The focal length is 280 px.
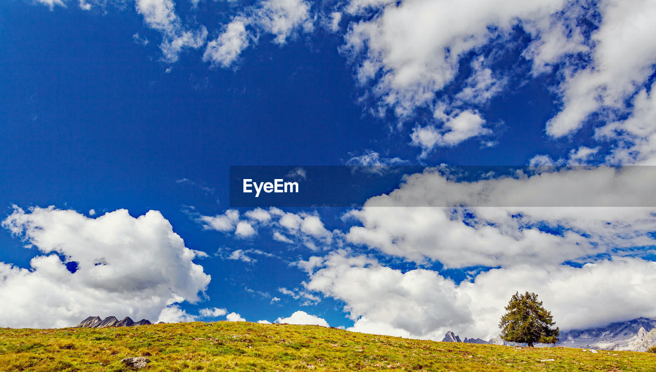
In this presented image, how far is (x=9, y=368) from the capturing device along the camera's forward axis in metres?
19.7

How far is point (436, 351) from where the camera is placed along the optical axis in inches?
1348

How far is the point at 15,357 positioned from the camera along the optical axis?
837 inches

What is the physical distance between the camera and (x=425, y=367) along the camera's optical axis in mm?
27188

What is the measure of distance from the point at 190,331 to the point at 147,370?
12.5m

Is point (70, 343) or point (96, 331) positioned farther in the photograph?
point (96, 331)

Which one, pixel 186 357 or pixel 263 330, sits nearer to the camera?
pixel 186 357

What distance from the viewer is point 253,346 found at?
29.4 meters

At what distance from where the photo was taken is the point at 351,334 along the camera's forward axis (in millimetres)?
39062

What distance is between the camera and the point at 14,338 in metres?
25.9

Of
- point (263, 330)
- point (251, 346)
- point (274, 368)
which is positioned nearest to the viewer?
point (274, 368)

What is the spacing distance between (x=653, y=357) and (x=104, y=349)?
2448 inches

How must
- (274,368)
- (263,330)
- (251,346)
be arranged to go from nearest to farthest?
(274,368) < (251,346) < (263,330)

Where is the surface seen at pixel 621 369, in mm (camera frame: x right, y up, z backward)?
(31135, -19381, -30094)

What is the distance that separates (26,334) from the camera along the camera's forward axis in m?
28.8

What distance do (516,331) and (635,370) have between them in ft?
122

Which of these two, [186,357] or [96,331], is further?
[96,331]

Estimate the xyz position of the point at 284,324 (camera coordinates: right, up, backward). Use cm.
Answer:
(-645, -2038, -4184)

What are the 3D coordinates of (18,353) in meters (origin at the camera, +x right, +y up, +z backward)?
(-24.12, -13.07, -22.16)

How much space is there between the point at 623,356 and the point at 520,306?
28.7 meters

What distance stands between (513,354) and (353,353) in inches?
843

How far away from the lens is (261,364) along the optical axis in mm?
23984

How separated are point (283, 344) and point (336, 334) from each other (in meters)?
9.52
